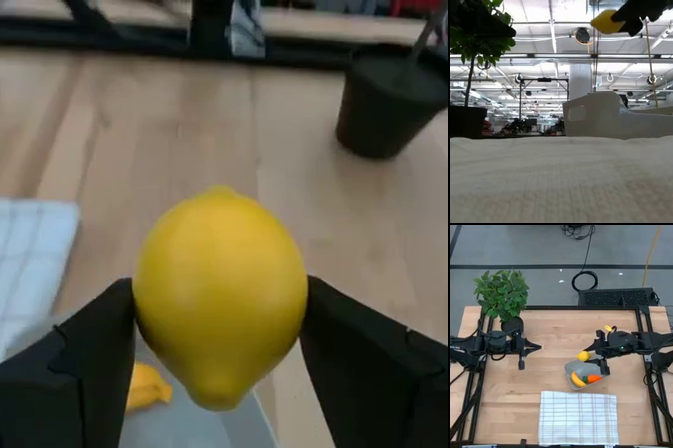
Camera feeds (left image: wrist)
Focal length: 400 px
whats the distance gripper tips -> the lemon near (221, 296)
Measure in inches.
Approximately 1.1 inches.
